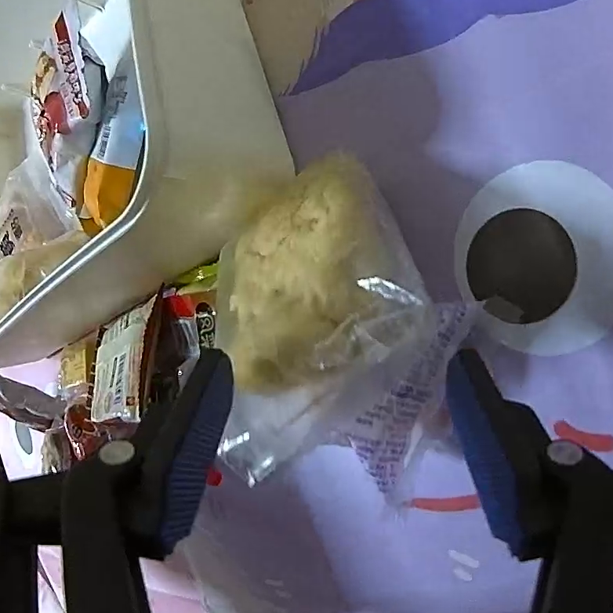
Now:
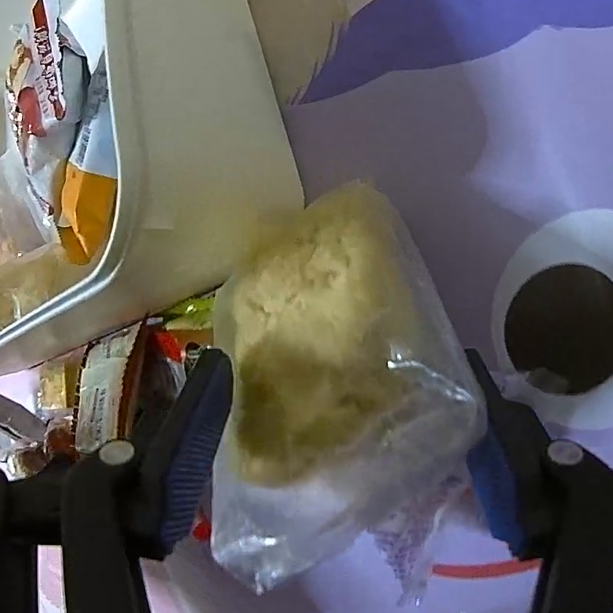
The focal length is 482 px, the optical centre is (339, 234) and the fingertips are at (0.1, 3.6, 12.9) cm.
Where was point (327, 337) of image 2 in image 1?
[309, 268]
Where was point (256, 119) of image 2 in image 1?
[254, 108]
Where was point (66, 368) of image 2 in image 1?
[86, 346]
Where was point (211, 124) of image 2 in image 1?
[215, 107]
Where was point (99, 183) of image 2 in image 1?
[119, 173]
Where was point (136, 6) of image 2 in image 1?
[152, 16]
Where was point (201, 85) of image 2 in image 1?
[207, 78]
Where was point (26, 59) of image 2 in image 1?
[51, 68]
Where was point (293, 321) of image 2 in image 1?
[283, 258]
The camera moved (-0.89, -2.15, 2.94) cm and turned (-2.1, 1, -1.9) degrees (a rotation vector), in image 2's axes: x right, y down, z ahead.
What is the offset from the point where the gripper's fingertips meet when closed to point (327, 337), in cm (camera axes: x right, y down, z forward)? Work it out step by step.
Same point in image 1: (309, 268)
Lens distortion: small
With the camera's turn undone = (309, 268) rotated by (2.1, -1, 1.9) degrees = (300, 249)
Parallax in y = 249 - 337 = -88 px
Pixels from centre = 249 - 234 = 15 px
Depth = (focal length × move down - pixels from centre × move ahead) / parallax = (482 × (-2.15) - 15 × 2.94) / (-88) = (-1036.3 - 44.1) / (-88) = -1080.4 / (-88) = 12.3 cm
Right of the camera = (x - centre x) × depth / focal length = (327 - 339) × 12.3 / 482 = -0.3 cm
Down from the camera = (y - centre y) × depth / focal length = (337 - 234) × 12.3 / 482 = 2.6 cm
Offset = (right, down, depth) - fingertips = (-0.3, 2.6, 12.3) - (0.1, 3.6, 12.9) = (-0.4, -1.0, -0.6) cm
Between the fingers? maybe
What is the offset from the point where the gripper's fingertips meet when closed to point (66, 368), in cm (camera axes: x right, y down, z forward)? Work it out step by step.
Same point in image 1: (86, 346)
Lens distortion: too large to triangulate
Depth by eye ≈ 23.5 cm
Right of the camera ≈ -15.6 cm
Down from the camera ≈ 7.7 cm
Offset = (right, down, depth) - fingertips = (-15.6, 7.7, 23.5) - (0.1, 3.6, 12.9) = (-15.7, 4.1, 10.6) cm
Between the fingers? no
